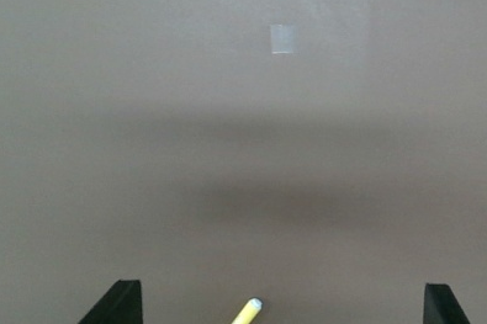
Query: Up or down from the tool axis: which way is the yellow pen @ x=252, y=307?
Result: Move down.
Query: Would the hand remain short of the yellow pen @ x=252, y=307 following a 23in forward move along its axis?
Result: No.
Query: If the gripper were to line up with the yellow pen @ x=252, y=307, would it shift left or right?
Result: Confirmed: left.
